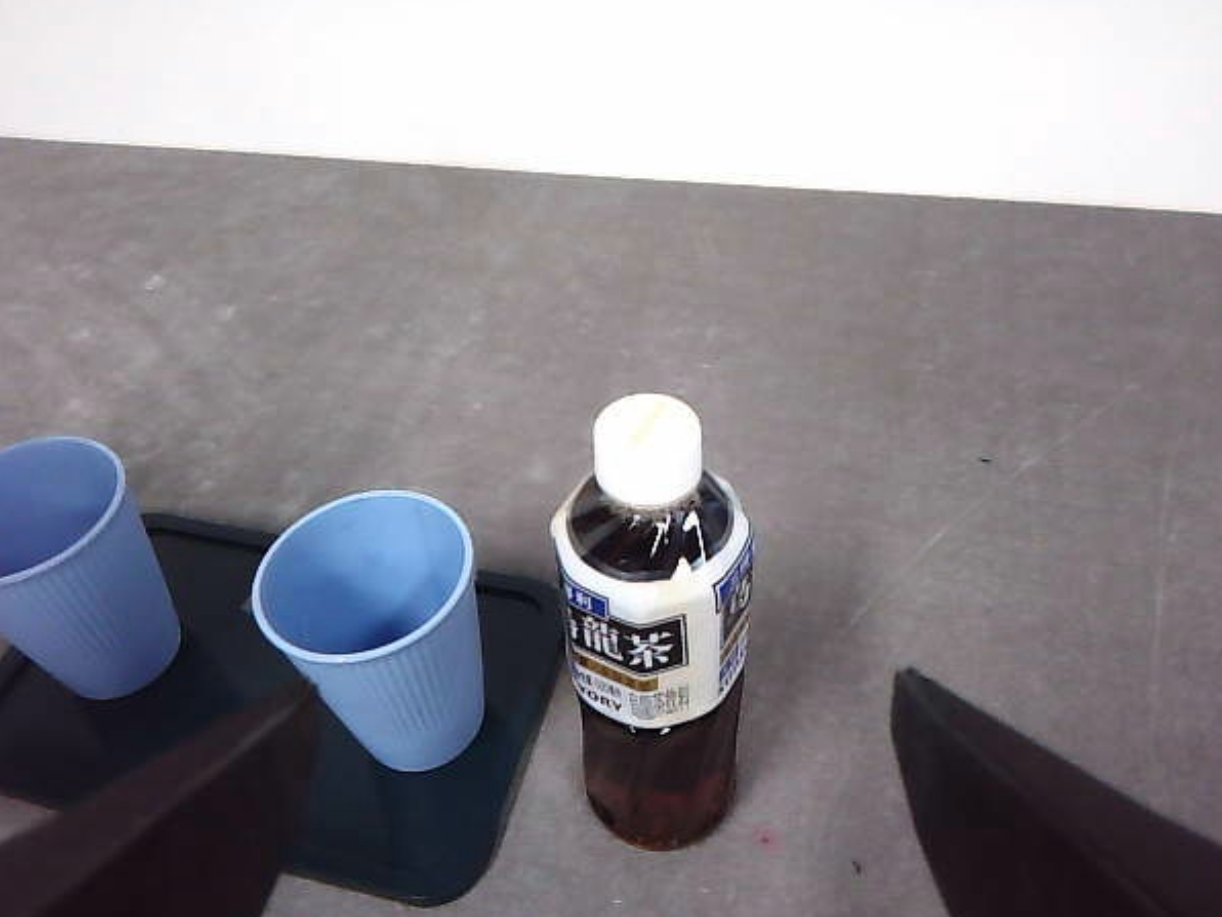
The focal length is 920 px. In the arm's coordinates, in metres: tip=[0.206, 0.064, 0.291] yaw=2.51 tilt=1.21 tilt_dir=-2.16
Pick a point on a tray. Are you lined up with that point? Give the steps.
Tray: pixel (427, 831)
Where the gripper would land if lowered vertically: below the picture
Offset right in the picture ≈ -0.102 m
Offset up in the picture ≈ 0.115 m
Picture right, in the arm's axes = (cos(yaw), sin(yaw)) = (cos(2.51), sin(2.51)) = (-0.807, 0.590)
Picture up, in the arm's axes = (-sin(yaw), cos(yaw)) = (-0.590, -0.807)
Move = offset right * picture right + offset up * picture up = -0.102 * (-0.807, 0.590) + 0.115 * (-0.590, -0.807) = (0.014, -0.153) m
New position = tip + move = (0.206, 0.064) + (0.014, -0.153) = (0.220, -0.089) m
Length of the move = sqrt(0.014^2 + (-0.153)^2) = 0.154 m
Lined up (within 0.02 m)? 0.154 >= 0.02, so no
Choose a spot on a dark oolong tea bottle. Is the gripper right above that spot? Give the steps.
Dark oolong tea bottle: pixel (650, 651)
Where the gripper would land if lowered vertically: below the picture
Offset right in the picture ≈ 0.000 m
Offset up in the picture ≈ 0.100 m
Picture right, in the arm's axes = (cos(yaw), sin(yaw)) = (cos(2.51), sin(2.51)) = (-0.807, 0.590)
Picture up, in the arm's axes = (-sin(yaw), cos(yaw)) = (-0.590, -0.807)
Move = offset right * picture right + offset up * picture up = 0.000 * (-0.807, 0.590) + 0.100 * (-0.590, -0.807) = (-0.059, -0.081) m
New position = tip + move = (0.206, 0.064) + (-0.059, -0.081) = (0.147, -0.017) m
Length of the move = sqrt((-0.059)^2 + (-0.081)^2) = 0.100 m
Lined up (within 0.02 m)? 0.100 >= 0.02, so no
